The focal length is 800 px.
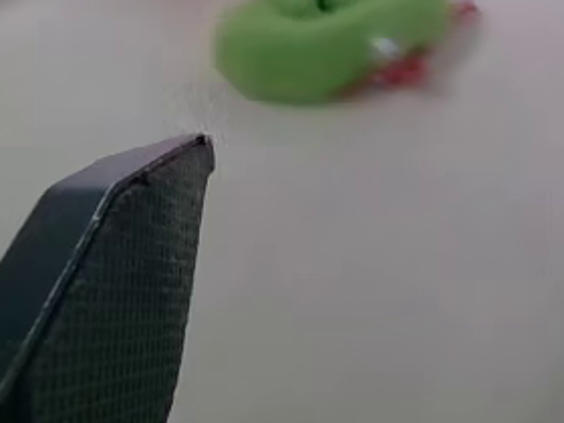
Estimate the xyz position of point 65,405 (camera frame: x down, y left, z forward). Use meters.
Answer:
(0.015, 0.016, 0.068)

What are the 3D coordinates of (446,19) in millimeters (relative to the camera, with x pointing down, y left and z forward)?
(-61, -51, 244)

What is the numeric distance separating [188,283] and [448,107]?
5.55 inches

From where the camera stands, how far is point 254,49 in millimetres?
236

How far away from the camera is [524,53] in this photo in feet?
0.759

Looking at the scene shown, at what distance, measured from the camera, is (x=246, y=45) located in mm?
237

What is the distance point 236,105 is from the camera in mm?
241

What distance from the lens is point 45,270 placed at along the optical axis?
0.232 ft

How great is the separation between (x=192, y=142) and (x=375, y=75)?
0.142 meters

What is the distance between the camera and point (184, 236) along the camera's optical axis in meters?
0.094

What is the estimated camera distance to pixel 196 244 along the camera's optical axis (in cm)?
9.8

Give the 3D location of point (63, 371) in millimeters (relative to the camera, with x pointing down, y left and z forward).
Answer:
(12, 17, 68)

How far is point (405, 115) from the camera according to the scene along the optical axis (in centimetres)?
22.0

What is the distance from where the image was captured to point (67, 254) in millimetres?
72
